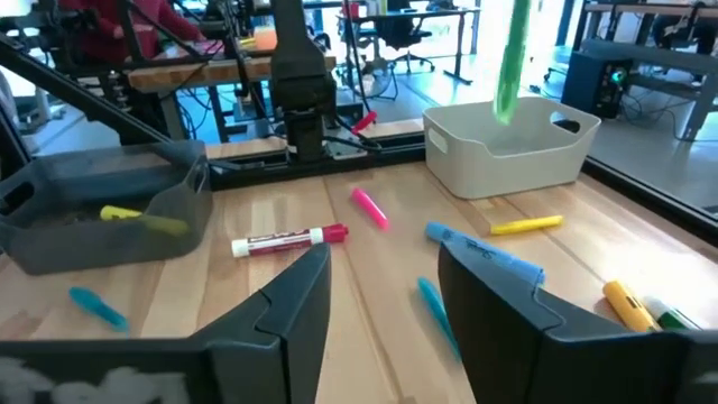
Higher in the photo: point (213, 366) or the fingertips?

The fingertips.

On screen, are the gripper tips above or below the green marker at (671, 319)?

Above.

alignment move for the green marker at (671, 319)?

Right 22.2 centimeters, then down 12.1 centimeters.

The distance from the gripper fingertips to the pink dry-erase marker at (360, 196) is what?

34.9 centimeters.

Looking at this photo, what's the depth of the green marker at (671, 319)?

26.7 centimeters.

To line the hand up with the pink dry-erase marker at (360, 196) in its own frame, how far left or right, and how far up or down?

Left 0.6 centimeters, then down 10.3 centimeters.

